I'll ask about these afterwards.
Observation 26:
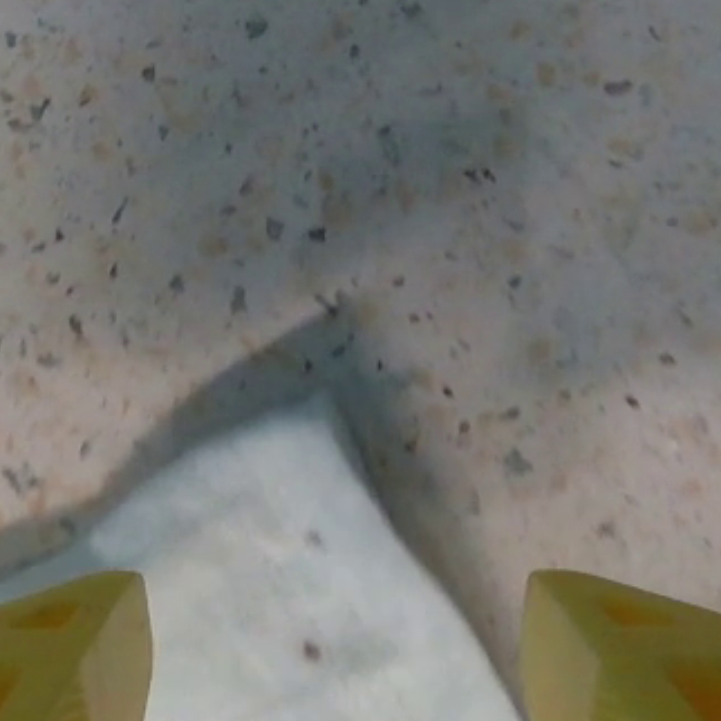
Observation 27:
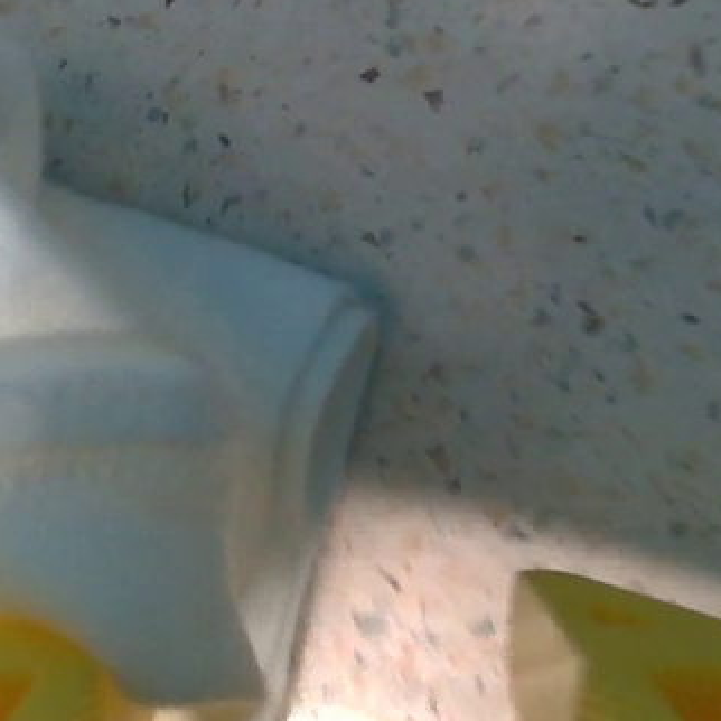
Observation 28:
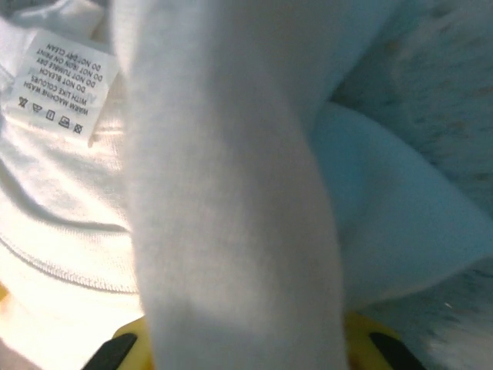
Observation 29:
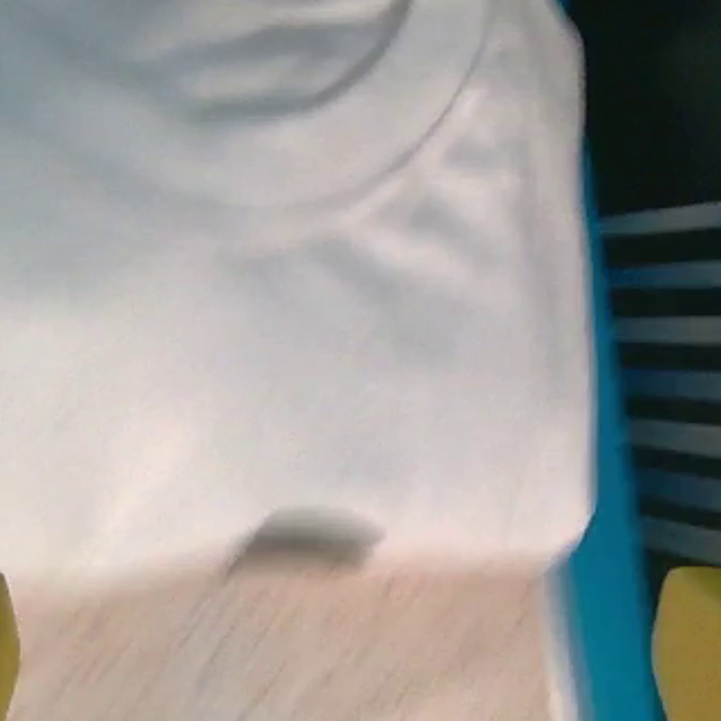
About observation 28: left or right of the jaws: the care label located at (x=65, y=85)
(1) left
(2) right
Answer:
(1)
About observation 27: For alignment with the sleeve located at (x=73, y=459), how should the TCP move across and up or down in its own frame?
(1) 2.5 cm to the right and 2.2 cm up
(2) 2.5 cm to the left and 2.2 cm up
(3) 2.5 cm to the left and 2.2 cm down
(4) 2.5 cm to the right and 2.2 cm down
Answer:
(2)
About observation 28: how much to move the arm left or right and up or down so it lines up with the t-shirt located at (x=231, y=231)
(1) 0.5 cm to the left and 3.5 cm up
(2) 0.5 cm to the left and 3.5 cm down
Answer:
(1)
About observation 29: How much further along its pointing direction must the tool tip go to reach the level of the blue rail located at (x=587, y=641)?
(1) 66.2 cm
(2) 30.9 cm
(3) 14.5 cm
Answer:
(3)
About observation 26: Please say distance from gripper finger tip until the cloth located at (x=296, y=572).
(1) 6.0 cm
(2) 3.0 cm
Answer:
(2)
